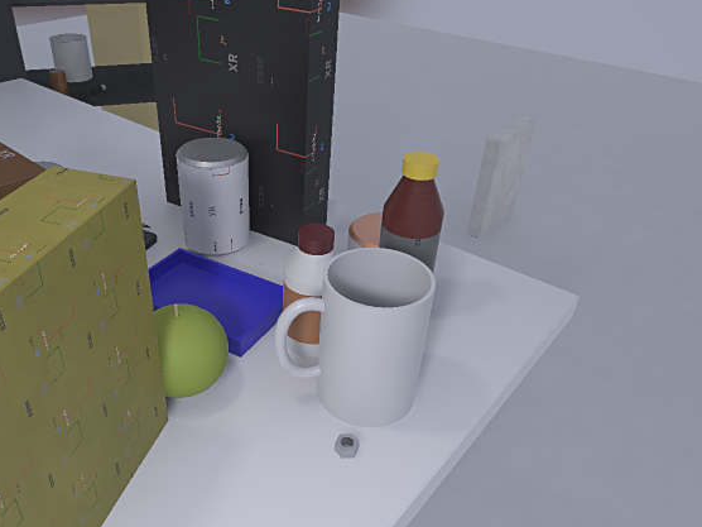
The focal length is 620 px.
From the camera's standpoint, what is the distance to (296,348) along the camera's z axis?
0.543m

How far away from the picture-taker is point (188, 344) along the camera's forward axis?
1.486 feet

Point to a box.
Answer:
(1,391)

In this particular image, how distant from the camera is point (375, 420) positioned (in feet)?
1.567

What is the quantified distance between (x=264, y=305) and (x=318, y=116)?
0.659ft

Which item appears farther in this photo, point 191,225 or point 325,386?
point 191,225

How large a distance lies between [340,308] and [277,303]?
0.516 ft

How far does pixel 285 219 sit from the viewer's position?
69.0cm

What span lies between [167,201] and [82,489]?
471 millimetres

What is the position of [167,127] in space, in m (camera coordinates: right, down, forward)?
(-0.213, -0.158, 0.711)

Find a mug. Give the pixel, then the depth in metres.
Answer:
(365, 338), 0.434 metres

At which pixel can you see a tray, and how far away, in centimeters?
(219, 295), 60.7 centimeters

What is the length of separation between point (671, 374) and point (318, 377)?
62.26 inches

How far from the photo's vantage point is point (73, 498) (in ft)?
1.137

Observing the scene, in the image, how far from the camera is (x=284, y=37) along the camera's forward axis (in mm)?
589

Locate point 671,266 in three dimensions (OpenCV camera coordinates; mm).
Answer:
(1112, 11, 2273)

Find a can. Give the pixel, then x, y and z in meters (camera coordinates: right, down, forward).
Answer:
(214, 195), at (-0.141, -0.070, 0.629)

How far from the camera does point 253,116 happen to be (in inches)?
25.50

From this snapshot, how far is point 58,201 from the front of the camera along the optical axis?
12.93 inches
